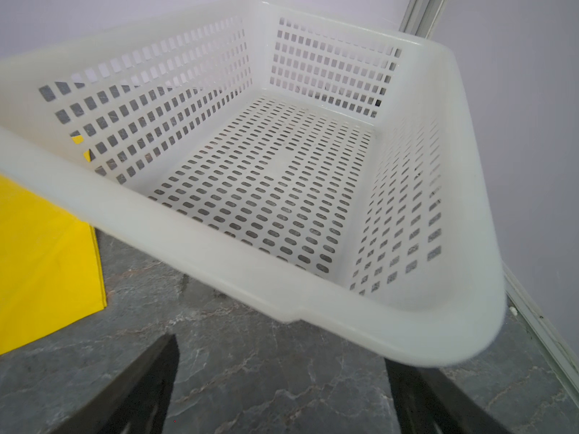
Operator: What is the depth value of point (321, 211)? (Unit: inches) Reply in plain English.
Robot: Point (321, 211) has a depth from the camera of 9.2 in.
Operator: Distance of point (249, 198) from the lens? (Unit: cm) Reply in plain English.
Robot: The distance between the lens and point (249, 198) is 23.1 cm.
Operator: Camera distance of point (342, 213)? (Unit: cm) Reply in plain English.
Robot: Point (342, 213) lies at roughly 23.7 cm from the camera.
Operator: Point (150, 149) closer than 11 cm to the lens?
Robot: no
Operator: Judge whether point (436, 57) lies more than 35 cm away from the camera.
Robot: no
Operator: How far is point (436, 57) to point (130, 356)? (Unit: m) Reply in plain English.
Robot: As the crow flies, point (436, 57) to point (130, 356) is 0.360 m.
